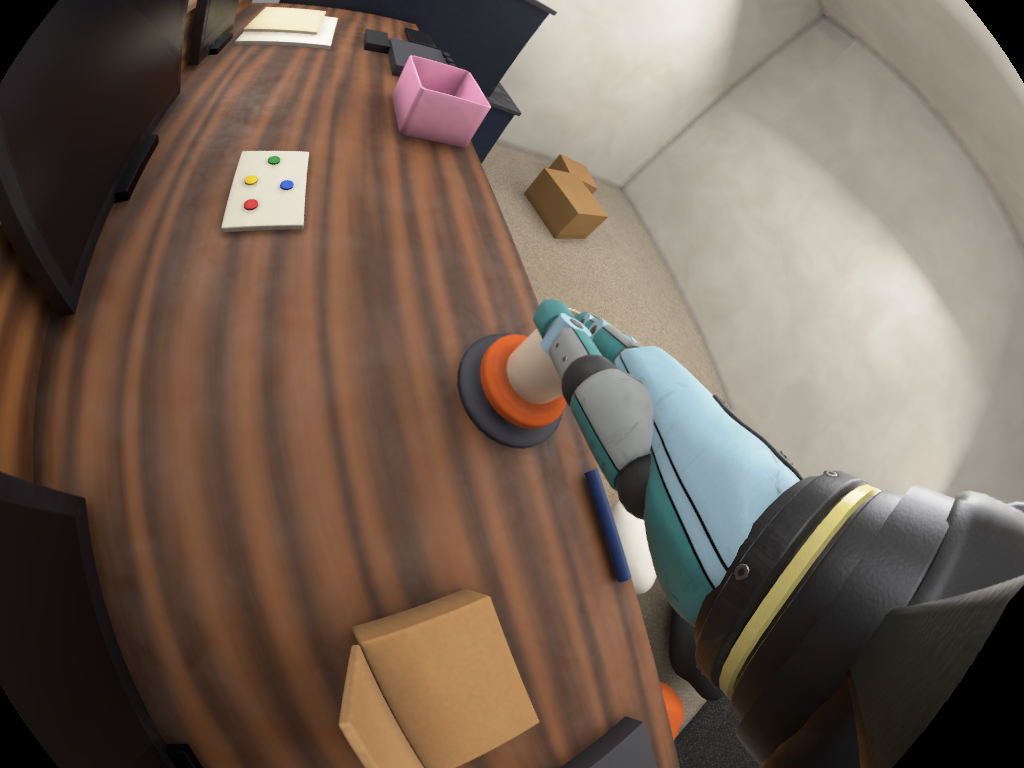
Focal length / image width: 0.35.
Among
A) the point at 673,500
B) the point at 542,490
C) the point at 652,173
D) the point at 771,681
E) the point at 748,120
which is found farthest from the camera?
the point at 652,173

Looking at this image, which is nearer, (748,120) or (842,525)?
(842,525)

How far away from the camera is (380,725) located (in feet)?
0.379

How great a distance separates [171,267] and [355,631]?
1.148 ft

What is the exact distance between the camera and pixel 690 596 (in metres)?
0.062

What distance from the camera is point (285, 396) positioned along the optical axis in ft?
0.805

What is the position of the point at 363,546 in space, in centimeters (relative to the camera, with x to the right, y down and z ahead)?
(-11.2, 12.3, 23.6)

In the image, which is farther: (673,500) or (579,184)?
(579,184)

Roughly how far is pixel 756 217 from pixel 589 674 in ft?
8.967

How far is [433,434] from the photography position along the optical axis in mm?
303

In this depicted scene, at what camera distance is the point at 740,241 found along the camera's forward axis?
2052 mm

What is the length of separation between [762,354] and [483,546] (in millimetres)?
2516

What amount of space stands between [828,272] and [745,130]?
1.212 meters

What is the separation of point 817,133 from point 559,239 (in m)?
2.064

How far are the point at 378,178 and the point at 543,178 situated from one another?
1676 millimetres

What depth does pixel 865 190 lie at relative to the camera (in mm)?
1205

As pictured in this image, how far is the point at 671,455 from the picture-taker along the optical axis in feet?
0.268

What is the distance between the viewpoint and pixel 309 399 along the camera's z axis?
0.256 meters

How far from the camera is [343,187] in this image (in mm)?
348

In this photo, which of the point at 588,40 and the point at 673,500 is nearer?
the point at 673,500

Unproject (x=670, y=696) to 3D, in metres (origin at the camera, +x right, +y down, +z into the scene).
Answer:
(0.646, 1.273, 0.960)

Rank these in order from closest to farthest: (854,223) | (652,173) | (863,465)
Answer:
(854,223), (863,465), (652,173)

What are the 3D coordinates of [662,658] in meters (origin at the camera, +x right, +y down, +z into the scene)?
(0.679, 1.238, 1.181)
